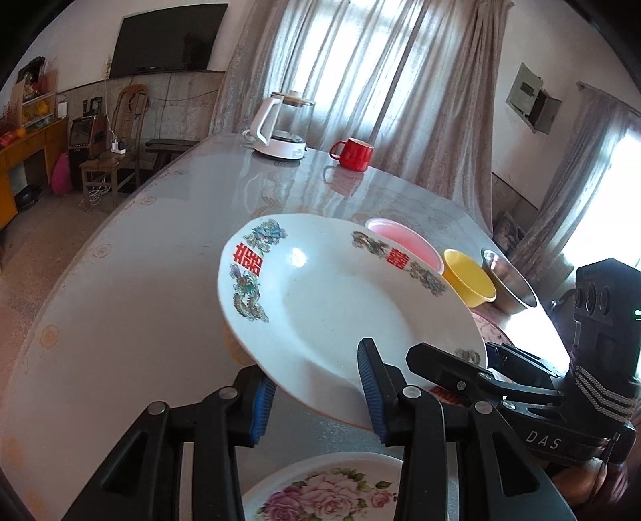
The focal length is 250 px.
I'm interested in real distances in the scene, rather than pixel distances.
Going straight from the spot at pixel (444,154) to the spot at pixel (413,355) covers one thousand nine hundred one millimetres.
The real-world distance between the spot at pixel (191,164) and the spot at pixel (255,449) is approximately four hundred ninety-four millimetres.
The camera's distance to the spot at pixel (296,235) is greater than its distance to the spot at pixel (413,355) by forty-six millimetres.
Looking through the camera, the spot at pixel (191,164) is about four hundred ten millimetres away.
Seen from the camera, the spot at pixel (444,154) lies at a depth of one thousand four hundred ninety-eight millimetres.
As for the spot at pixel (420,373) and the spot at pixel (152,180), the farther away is the spot at pixel (152,180).
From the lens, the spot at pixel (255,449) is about one hundred thirty-three millimetres away.
